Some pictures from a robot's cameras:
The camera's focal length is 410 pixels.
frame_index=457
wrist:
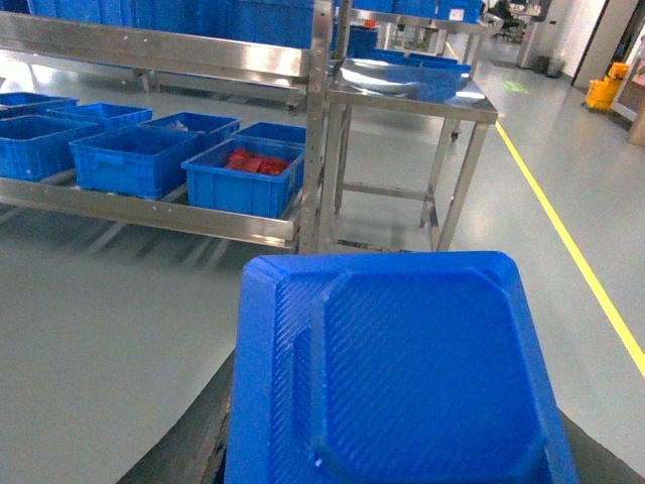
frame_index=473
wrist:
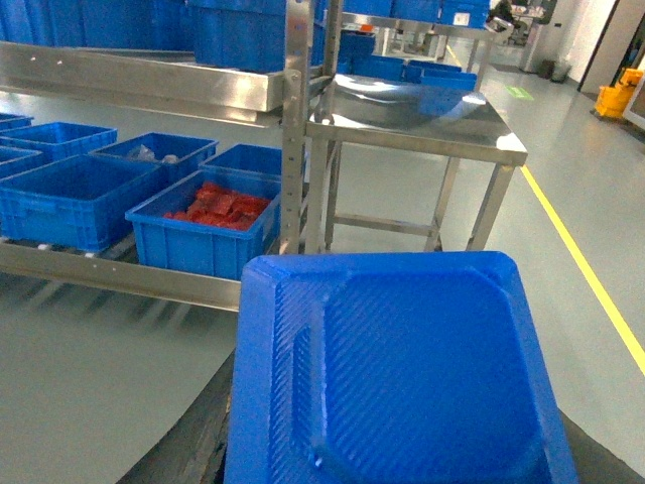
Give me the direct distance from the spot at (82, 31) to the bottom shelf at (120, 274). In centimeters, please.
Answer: Approx. 62.1 centimetres.
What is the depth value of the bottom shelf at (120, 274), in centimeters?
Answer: Approx. 115.2 centimetres.
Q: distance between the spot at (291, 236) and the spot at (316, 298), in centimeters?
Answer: Approx. 110.3 centimetres.
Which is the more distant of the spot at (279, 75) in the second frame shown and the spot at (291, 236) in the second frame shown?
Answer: The spot at (291, 236) in the second frame shown.
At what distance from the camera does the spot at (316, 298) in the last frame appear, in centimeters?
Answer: Approx. 6.8 centimetres.
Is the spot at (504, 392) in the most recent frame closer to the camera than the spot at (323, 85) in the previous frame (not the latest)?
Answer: Yes.
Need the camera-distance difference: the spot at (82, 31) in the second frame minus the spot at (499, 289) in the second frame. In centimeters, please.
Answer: Approx. 90.6 centimetres.
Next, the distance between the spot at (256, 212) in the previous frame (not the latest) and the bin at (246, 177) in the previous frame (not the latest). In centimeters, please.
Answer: Approx. 13.4 centimetres.
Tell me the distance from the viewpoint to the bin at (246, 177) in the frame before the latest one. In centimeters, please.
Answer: Approx. 134.1 centimetres.
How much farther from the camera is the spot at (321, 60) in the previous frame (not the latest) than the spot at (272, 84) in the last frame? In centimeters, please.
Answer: 35.6 centimetres.
